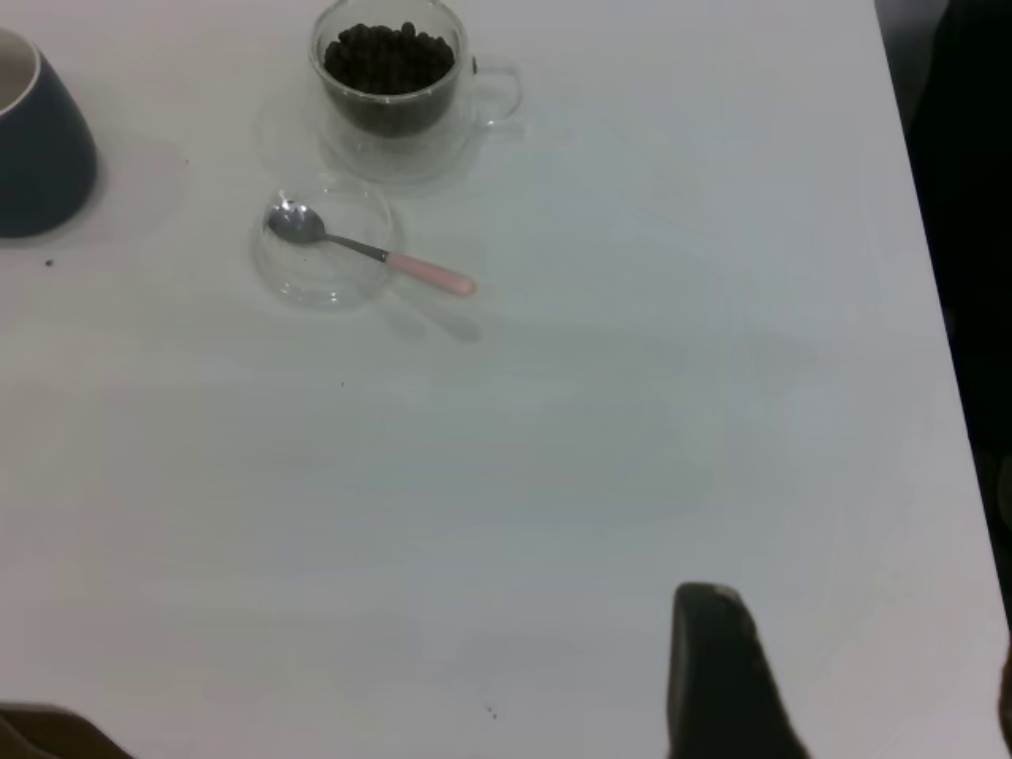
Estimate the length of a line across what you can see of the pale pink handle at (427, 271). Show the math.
Physical size ≈ 5.5 cm
Edges: (387, 255), (474, 290)
Size in pixels = √((474 − 387)² + (290 − 255)²) = 94 px
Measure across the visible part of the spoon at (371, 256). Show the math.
Physical size ≈ 12.6 cm
Edges: (269, 212), (464, 296)
Size in pixels = √((464 − 269)² + (296 − 212)²) = 212 px
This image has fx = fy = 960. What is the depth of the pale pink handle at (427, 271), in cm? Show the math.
Distance = focal length × physical size / size in pixels = 960 × 5.5 / 94 = 56.2 cm
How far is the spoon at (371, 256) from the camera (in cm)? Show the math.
Distance = focal length × physical size / size in pixels = 960 × 12.6 / 212 = 57.1 cm
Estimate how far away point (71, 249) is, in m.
0.545
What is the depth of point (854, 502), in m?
0.495
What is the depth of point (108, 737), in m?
0.426
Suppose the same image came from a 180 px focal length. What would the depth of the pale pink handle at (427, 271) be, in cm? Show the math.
Distance = focal length × physical size / size in pixels = 180 × 5.5 / 94 = 10.5 cm
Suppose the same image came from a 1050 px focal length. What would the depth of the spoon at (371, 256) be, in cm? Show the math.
Distance = focal length × physical size / size in pixels = 1050 × 12.6 / 212 = 62.4 cm
